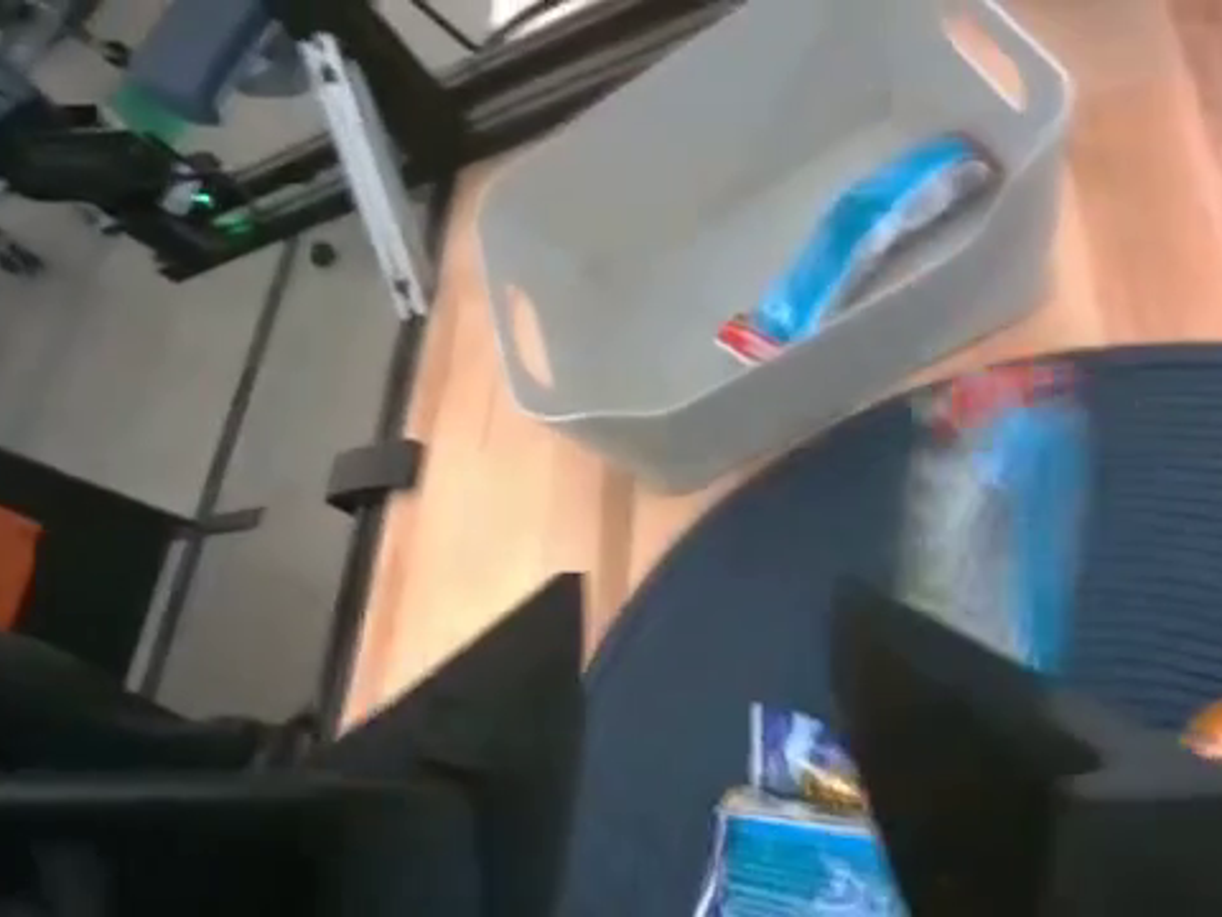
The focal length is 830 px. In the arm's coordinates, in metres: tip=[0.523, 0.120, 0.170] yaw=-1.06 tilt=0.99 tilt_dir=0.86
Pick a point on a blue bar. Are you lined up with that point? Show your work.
Blue bar: pixel (856, 243)
Where the gripper would land if lowered straight down: (939, 801)
Offset right in the picture ≈ 0.011 m, after correcting for the viewing angle (in raw pixels, the point is left of the landing spot)
Offset up in the picture ≈ 0.195 m
Picture right, in the arm's axes = (cos(yaw), sin(yaw)) = (cos(-1.06), sin(-1.06)) = (0.489, -0.872)
Picture up, in the arm's axes = (-sin(yaw), cos(yaw)) = (0.872, 0.489)
Move = offset right × picture right + offset up × picture up = 0.011 × (0.489, -0.872) + 0.195 × (0.872, 0.489) = (0.175, 0.086) m
Goal = tip + move = (0.523, 0.120) + (0.175, 0.086) = (0.698, 0.206) m
Distance to move = √(0.175² + 0.086²) = 0.195 m
Lined up (within 0.02 m)? 0.195 ≥ 0.02, so no
